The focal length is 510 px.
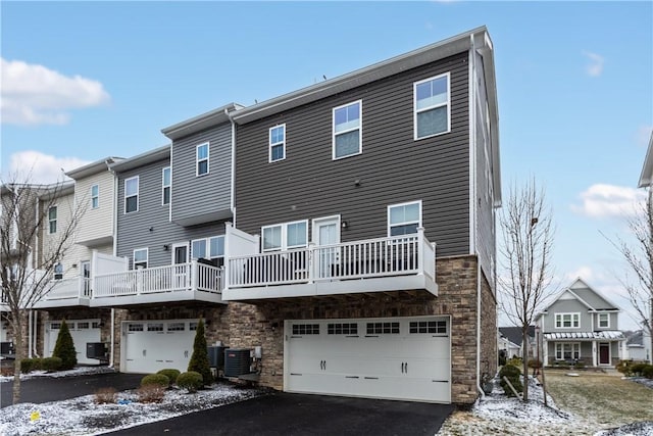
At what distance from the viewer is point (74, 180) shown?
22.4 meters

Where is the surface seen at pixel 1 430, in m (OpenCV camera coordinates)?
(-5.66, 3.69, 8.88)

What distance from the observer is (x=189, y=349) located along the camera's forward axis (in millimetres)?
17250

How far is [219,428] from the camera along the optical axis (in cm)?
935

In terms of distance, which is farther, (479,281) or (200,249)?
(200,249)

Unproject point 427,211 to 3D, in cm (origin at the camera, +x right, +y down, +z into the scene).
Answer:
(243, -15, 1233)

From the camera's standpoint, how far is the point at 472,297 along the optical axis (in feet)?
37.8

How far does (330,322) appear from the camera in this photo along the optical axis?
13.5m

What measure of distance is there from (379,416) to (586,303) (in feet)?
125

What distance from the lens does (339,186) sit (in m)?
13.9

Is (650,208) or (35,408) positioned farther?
(650,208)

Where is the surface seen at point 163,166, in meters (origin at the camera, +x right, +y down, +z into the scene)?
(-6.13, -1.92, 19.23)

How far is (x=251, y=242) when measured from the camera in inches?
583

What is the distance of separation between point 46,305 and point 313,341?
42.5 ft

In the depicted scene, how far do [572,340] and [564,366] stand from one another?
3.09m

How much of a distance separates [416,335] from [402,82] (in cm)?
637

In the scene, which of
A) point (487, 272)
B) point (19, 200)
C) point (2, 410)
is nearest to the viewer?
point (2, 410)

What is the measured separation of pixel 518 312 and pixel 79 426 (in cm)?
989

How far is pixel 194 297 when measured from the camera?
49.6 feet

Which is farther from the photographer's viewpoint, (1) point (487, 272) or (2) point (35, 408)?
(1) point (487, 272)

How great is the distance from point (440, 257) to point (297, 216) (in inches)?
175

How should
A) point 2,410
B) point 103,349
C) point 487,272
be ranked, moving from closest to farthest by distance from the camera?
1. point 2,410
2. point 487,272
3. point 103,349

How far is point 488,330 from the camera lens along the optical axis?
1532cm
